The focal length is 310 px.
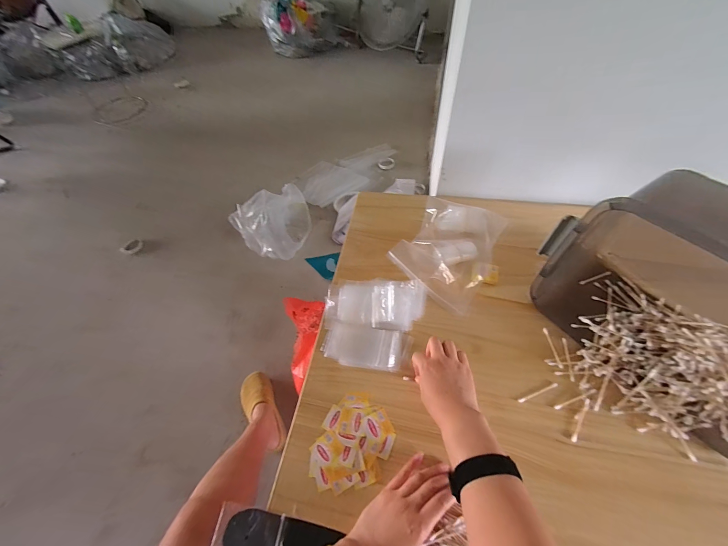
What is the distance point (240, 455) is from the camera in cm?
70.1

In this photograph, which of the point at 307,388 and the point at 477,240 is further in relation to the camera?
the point at 477,240

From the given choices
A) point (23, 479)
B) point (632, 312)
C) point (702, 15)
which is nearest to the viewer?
point (632, 312)

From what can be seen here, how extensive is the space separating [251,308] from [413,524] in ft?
3.262

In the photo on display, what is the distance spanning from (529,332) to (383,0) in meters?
2.556

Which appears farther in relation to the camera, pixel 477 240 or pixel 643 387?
pixel 477 240

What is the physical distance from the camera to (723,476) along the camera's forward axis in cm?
42.1

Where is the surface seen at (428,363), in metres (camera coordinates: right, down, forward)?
(0.097, 0.136, 0.462)

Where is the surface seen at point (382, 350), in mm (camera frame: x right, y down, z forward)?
(33, 136, 543)

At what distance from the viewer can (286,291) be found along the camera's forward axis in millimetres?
1265

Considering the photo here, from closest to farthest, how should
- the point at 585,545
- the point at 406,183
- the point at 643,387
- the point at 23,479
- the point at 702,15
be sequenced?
the point at 585,545 → the point at 643,387 → the point at 702,15 → the point at 23,479 → the point at 406,183

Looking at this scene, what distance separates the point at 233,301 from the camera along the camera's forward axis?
1.236 meters

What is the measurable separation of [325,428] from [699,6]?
142.4 centimetres

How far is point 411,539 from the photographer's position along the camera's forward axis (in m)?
0.375

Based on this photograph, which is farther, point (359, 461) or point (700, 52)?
point (700, 52)

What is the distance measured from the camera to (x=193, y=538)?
1.539 ft

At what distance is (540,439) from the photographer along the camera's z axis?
465 millimetres

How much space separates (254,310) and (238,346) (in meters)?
0.147

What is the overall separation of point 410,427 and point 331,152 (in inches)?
95.06

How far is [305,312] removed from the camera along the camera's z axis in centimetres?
94.5

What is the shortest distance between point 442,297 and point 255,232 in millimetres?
911

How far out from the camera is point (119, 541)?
842mm

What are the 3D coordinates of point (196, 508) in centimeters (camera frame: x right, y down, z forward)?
(-27.2, 38.3, 50.0)
